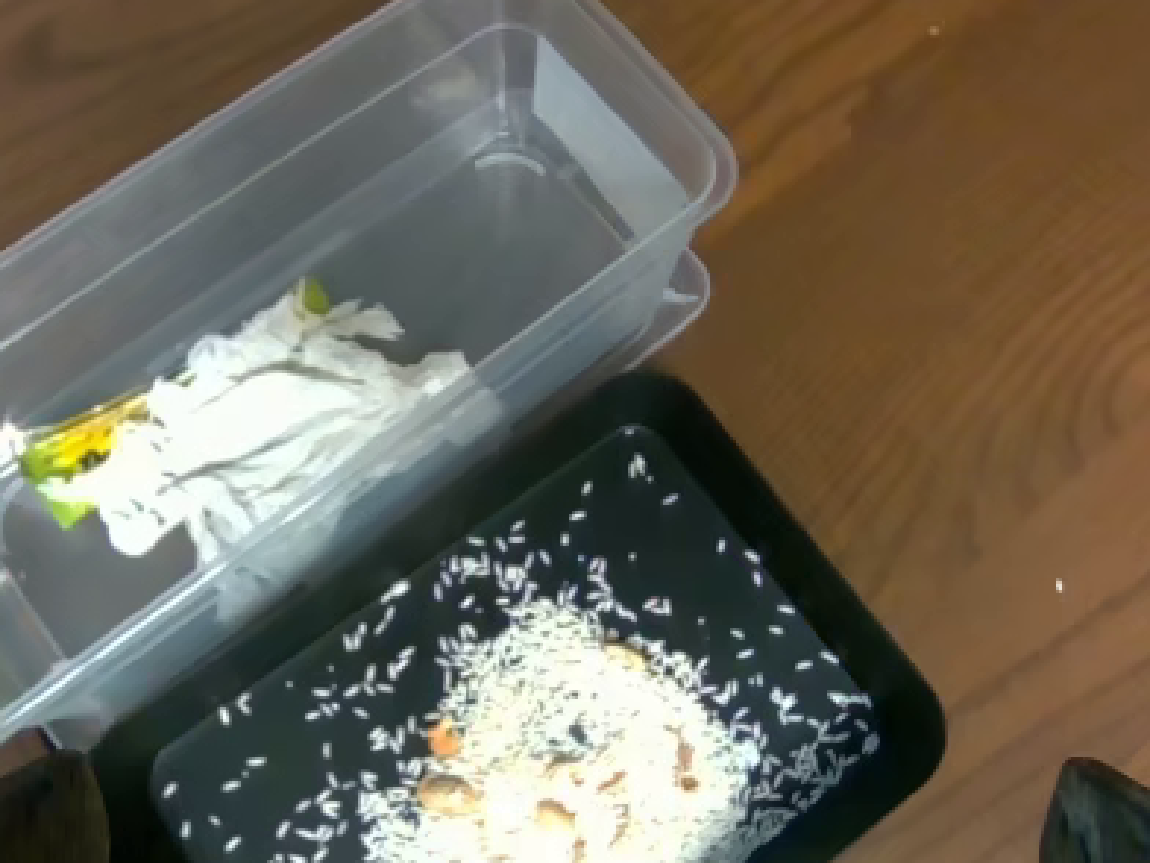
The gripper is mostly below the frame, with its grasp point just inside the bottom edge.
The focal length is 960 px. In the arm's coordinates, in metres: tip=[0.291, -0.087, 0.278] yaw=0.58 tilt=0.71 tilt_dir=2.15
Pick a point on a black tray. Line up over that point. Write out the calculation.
Black tray: at (729, 544)
Going straight down, the gripper lands at: (563, 788)
Gap right in the picture ≈ 0.068 m
Gap up in the picture ≈ 0.099 m
Picture right, in the arm's axes = (cos(yaw), sin(yaw)) = (cos(0.58), sin(0.58)) = (0.836, 0.548)
Picture up, in the arm's axes = (-sin(yaw), cos(yaw)) = (-0.548, 0.836)
Move = gap right · picture right + gap up · picture up = 0.068 · (0.836, 0.548) + 0.099 · (-0.548, 0.836) = (0.003, 0.120) m
Goal = tip + move = (0.291, -0.087) + (0.003, 0.120) = (0.294, 0.033) m
Distance to move = √(0.003² + 0.120²) = 0.120 m
Lined up before the move (within 0.02 m)? 0.120 ≥ 0.02, so no
